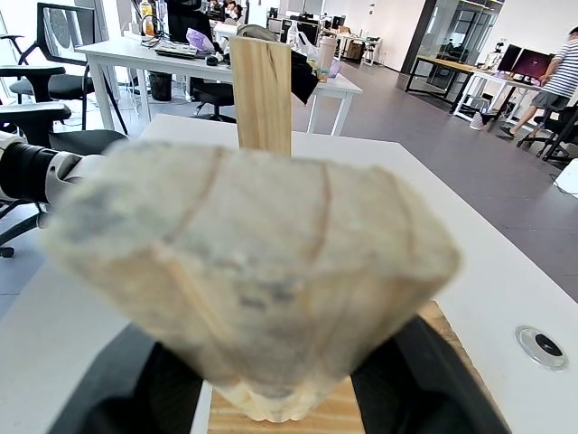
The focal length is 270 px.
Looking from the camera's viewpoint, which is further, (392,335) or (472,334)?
(472,334)

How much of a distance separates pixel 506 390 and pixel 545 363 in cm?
6.7

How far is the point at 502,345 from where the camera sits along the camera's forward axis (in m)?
0.293

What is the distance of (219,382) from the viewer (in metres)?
0.074

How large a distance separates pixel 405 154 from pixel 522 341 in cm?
53.7

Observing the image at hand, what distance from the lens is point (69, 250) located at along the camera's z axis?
0.043 metres

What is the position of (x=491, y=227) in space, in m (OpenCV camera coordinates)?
(0.356, -0.024, 0.471)

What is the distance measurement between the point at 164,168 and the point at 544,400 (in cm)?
37.0

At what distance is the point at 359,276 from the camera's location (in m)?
0.048

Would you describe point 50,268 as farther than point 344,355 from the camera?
Yes

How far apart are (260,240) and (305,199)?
0.012m

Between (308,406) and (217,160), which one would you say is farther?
(308,406)

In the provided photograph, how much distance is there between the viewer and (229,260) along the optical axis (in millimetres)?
46

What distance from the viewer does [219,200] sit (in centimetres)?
5.0

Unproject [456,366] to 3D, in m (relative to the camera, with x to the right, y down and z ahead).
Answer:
(0.036, 0.026, 0.057)

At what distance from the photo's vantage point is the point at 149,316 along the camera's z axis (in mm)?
55

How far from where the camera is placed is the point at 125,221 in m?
0.046
